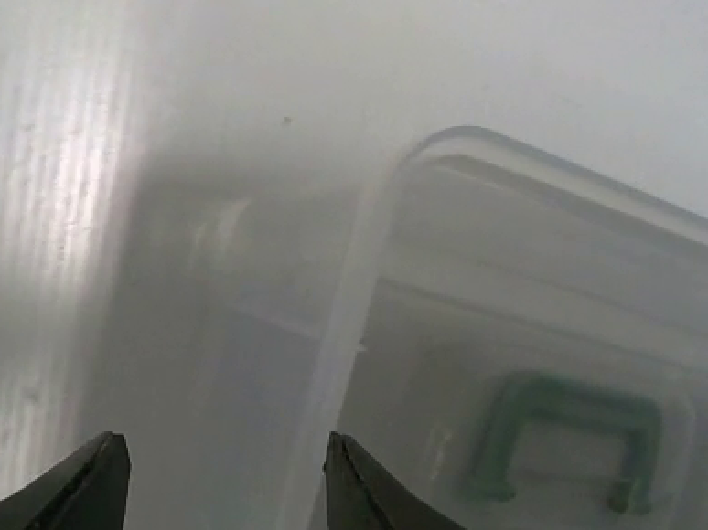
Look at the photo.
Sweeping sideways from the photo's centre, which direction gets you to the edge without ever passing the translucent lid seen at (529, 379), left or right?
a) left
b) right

a

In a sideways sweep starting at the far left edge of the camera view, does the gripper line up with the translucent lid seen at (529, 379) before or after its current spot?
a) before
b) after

b

